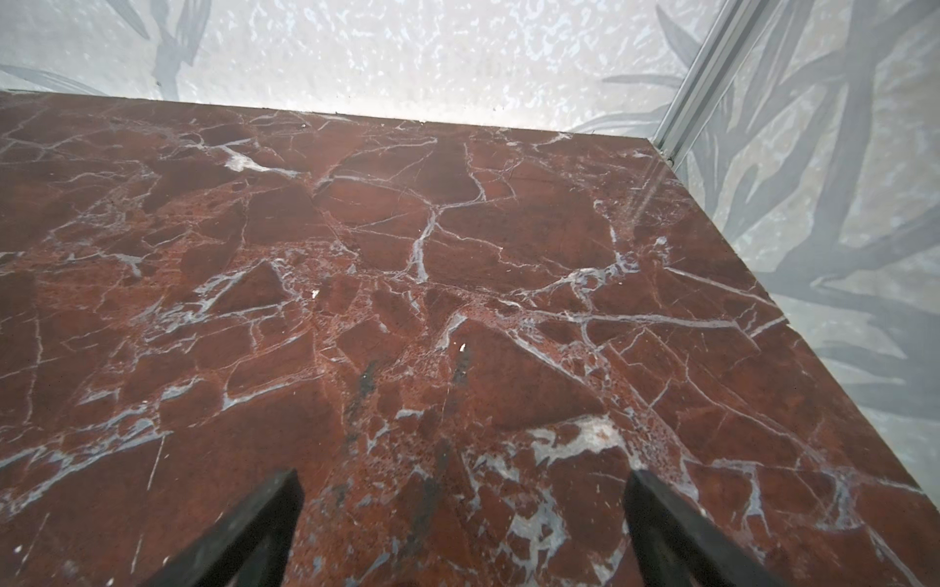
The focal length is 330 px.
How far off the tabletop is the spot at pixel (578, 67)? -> about 5.1 cm
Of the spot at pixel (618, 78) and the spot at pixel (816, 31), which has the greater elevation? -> the spot at pixel (816, 31)
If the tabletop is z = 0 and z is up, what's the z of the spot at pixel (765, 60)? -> about 9.0 cm
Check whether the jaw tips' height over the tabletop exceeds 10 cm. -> nope
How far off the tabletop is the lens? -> about 17.6 cm
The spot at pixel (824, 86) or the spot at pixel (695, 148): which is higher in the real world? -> the spot at pixel (824, 86)
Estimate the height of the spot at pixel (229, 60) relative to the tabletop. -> about 2.6 cm
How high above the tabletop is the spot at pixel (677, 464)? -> about 0.0 cm
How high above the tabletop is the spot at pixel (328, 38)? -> about 5.4 cm
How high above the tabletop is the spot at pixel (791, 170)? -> about 3.8 cm
